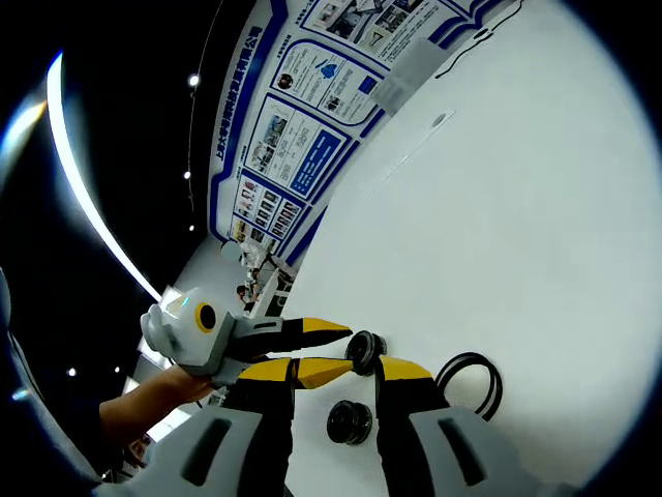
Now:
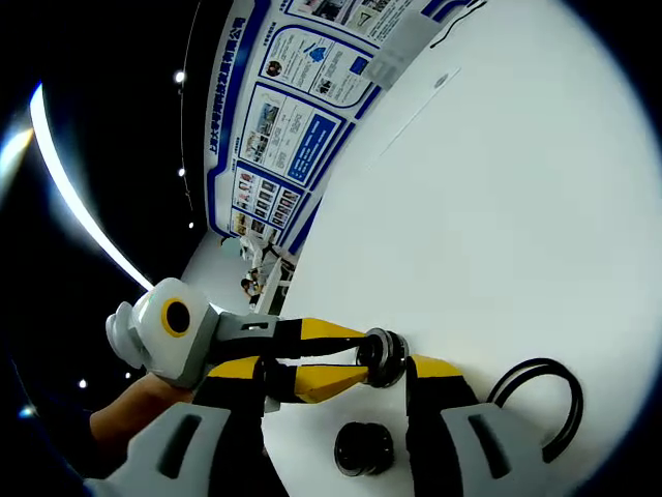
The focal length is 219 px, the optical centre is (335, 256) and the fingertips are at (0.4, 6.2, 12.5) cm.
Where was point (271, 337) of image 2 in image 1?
[279, 331]
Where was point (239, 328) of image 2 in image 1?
[252, 327]
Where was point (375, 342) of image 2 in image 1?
[362, 341]
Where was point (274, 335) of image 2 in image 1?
[282, 331]
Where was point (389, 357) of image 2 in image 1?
[371, 353]
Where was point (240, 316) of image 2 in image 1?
[250, 318]
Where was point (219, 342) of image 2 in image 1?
[236, 338]
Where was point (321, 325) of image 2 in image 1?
[318, 323]
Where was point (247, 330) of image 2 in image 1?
[259, 328]
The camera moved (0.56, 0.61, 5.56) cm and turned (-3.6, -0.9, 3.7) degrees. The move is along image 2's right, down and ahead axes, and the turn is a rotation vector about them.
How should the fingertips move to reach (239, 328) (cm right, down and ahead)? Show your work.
Match in image 1: (252, 327)
Lens distortion: too large to triangulate
Depth by eye ≈ 16.3 cm
Right of the camera ≈ -8.0 cm
Down from the camera ≈ 6.0 cm
From the fingertips = (right, down, depth) - fingertips = (-8.0, 6.0, 16.3) - (0.4, 6.2, 12.5) = (-8.4, -0.2, 3.8) cm
Would the fingertips close on that exact spot? no
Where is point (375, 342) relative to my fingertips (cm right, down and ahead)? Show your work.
Match in image 1: (362, 341)
Lens distortion: small
Corrected for the turn = (362, 341) rotated by (3.6, 0.9, -3.7) degrees = (370, 324)
Disparity in y = 324 - 342 = -18 px
Pixels from centre = 324 - 256 = 68 px
Depth = (focal length * move down - pixels from centre * move ahead) / disparity = (219 * 0.61 - 68 * 5.56) / (-18) = (133.59 - 378.08) / (-18) = -244.49 / (-18) = 13.6 cm
Right of the camera ≈ 2.7 cm
Down from the camera ≈ 5.7 cm
From the fingertips = (right, down, depth) - fingertips = (2.7, 5.7, 13.6) - (0.4, 6.2, 12.5) = (2.3, -0.5, 1.1) cm
Would the fingertips close on that exact spot? maybe
